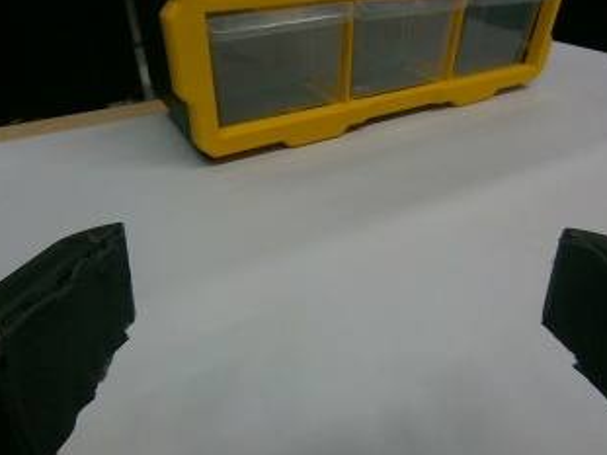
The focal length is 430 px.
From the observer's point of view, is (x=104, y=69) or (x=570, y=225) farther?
(x=104, y=69)

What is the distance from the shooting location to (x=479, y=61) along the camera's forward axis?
0.429 meters

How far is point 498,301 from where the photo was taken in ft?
0.725

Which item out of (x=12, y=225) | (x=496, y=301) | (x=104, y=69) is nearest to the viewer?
(x=496, y=301)

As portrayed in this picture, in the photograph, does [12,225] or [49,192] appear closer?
[12,225]

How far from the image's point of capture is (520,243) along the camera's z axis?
0.852ft

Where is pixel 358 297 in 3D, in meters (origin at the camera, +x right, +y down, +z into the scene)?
(0.029, 0.037, 0.223)

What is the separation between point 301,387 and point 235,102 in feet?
0.738

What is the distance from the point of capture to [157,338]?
20.1 centimetres

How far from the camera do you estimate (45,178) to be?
317 millimetres

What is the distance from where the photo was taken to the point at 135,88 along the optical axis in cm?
152.3

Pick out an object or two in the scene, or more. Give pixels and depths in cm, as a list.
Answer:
- yellow drawer cabinet (354, 59): 35.6 cm

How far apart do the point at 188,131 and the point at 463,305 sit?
0.806 ft

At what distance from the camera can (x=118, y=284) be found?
0.280 feet

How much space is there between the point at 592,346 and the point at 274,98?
0.979 ft

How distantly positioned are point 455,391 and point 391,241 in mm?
101

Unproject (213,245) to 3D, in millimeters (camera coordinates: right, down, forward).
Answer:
(-54, 11, 256)

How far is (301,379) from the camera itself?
18.4 centimetres
